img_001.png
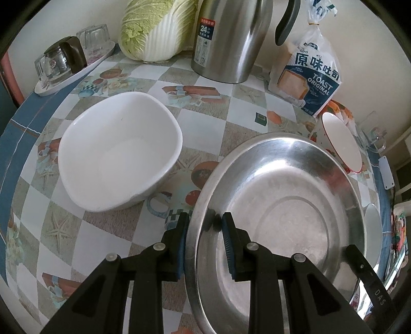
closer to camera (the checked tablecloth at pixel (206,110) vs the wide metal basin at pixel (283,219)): The wide metal basin
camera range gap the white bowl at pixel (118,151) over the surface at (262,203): 2.6 cm
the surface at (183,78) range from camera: 24.5 cm
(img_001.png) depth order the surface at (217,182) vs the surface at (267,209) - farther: The surface at (267,209)
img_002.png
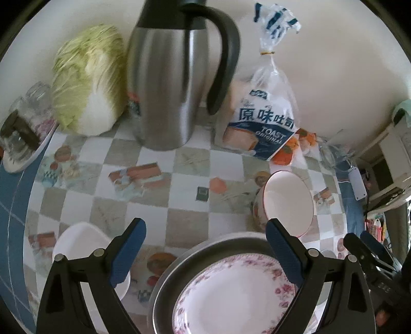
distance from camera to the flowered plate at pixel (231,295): 17.7 cm
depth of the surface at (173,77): 16.8 cm
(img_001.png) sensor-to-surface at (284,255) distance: 12.6 cm
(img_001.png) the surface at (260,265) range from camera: 6.1 cm
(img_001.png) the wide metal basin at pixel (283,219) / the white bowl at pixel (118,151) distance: 20.0 cm
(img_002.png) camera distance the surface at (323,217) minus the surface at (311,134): -5.5 cm
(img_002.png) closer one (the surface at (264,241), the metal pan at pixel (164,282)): The metal pan at pixel (164,282)
